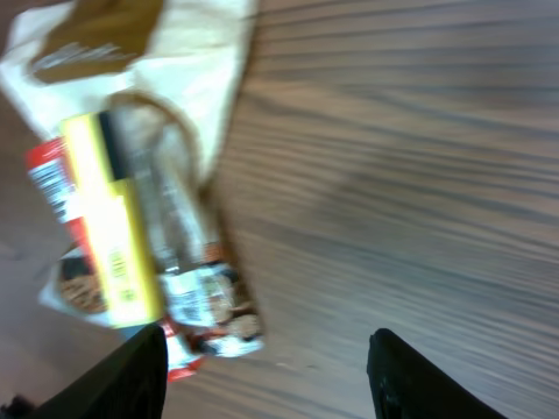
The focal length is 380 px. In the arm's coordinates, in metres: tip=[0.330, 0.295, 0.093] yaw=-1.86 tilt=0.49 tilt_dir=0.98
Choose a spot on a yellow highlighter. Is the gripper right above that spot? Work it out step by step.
Yellow highlighter: pixel (113, 220)
Spot straight below the gripper: (367, 229)
Offset right in the picture ≈ -0.112 m
Offset up in the picture ≈ 0.002 m
Picture right, in the arm's axes = (cos(yaw), sin(yaw)) = (cos(-1.86), sin(-1.86)) = (-0.285, -0.958)
Picture up, in the arm's axes = (-sin(yaw), cos(yaw)) = (0.958, -0.285)
Move = offset right × picture right + offset up × picture up = -0.112 × (-0.285, -0.958) + 0.002 × (0.958, -0.285) = (0.034, 0.107) m
New position = tip + move = (0.330, 0.295) + (0.034, 0.107) = (0.364, 0.402) m
Distance to move = √(0.034² + 0.107²) = 0.112 m
Lined up (within 0.02 m)? 0.112 ≥ 0.02, so no
